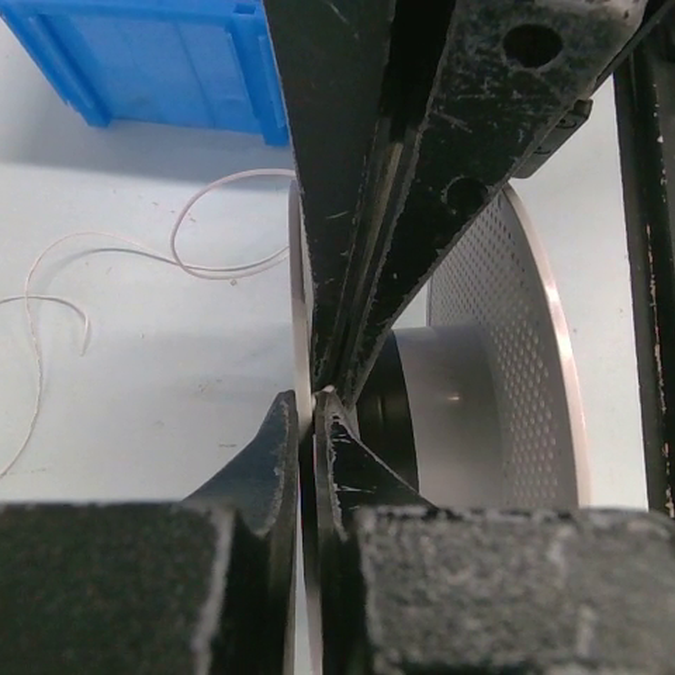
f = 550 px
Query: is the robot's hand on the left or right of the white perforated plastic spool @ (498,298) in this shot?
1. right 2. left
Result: 2
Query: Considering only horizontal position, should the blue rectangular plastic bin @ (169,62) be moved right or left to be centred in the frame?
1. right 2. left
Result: 1
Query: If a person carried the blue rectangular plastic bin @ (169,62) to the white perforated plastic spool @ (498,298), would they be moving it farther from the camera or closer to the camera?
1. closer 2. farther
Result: 1
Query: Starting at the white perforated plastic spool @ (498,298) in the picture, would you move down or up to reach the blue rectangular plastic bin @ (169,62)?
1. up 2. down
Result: 1
